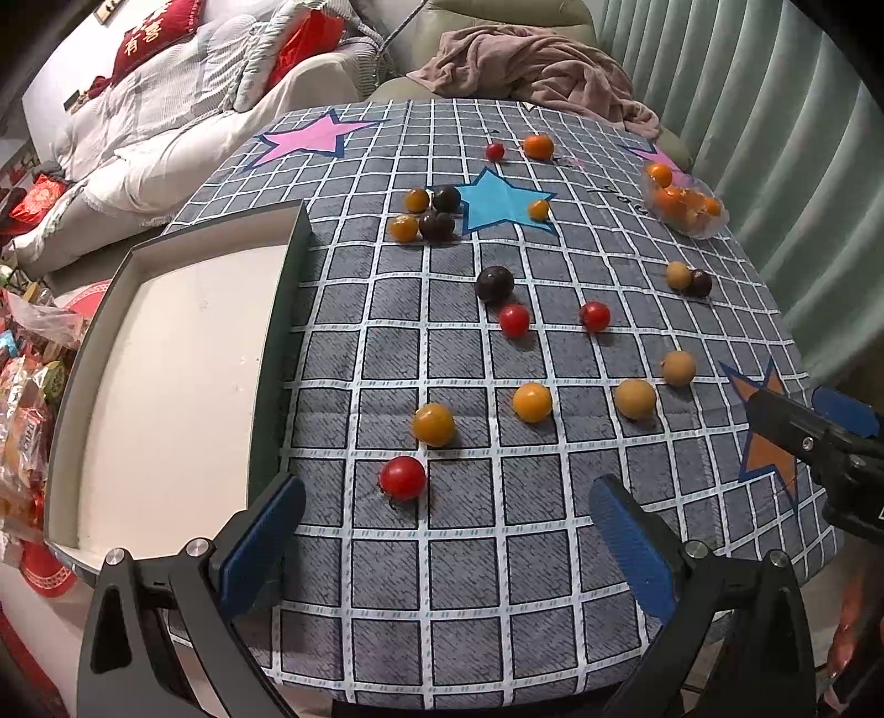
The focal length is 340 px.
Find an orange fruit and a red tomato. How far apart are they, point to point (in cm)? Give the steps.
Orange fruit: at (434, 424), depth ≈ 16.9 cm
Red tomato: at (402, 478), depth ≈ 15.5 cm
Offset across the image ≈ 2.8 cm
Depth offset = 16.9 − 15.5 = 1.4 cm
Straight-line distance = √(offset across the image² + depth offset²) = √(2.8² + 1.4²) = 3.1 cm
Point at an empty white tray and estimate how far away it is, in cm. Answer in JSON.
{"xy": [166, 398], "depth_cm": 17.8}
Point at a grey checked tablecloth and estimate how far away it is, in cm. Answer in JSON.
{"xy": [498, 553], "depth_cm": 15.4}
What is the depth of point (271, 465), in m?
0.157
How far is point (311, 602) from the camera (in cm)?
13.5
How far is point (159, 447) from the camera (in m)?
0.162
